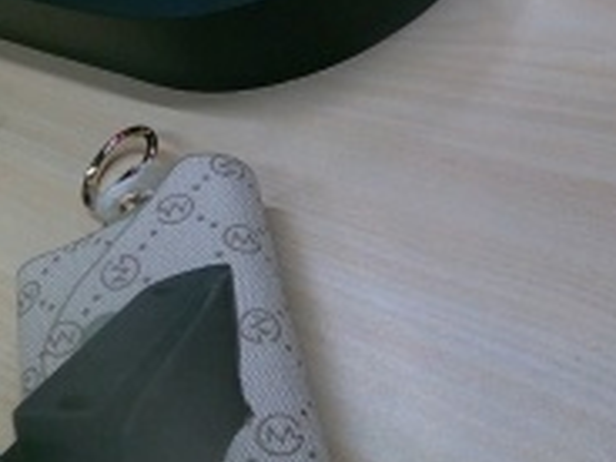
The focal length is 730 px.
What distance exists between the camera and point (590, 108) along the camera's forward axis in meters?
0.178

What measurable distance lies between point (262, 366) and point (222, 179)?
0.053 meters

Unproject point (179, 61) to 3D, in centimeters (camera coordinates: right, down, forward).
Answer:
(-3.7, -5.0, 22.8)

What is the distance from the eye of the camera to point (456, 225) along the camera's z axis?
174 mm

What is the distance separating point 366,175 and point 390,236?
2.1 centimetres

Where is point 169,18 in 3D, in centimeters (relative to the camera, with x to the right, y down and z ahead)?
(-3.7, -5.8, 21.3)

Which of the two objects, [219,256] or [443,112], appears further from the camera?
[443,112]

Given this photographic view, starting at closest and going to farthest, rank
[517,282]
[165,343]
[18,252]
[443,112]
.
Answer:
[165,343] → [517,282] → [443,112] → [18,252]

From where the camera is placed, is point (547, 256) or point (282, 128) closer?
point (547, 256)

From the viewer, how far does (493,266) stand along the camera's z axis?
0.164 metres

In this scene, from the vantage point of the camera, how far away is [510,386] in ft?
0.483

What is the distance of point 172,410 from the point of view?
0.081 metres

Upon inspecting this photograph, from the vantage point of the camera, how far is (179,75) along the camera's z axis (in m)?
0.235

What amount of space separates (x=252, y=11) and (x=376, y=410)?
0.114 meters

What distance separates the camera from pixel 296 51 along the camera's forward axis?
0.712 ft

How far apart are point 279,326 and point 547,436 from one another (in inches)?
2.34

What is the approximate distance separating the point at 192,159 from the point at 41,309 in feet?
0.160

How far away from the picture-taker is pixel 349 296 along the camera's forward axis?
17.5 cm

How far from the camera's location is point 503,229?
0.553 feet

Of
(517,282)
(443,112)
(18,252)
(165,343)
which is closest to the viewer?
(165,343)

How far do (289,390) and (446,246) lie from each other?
54mm

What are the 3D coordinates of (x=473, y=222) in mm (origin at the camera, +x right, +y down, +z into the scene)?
(40, -2, 173)
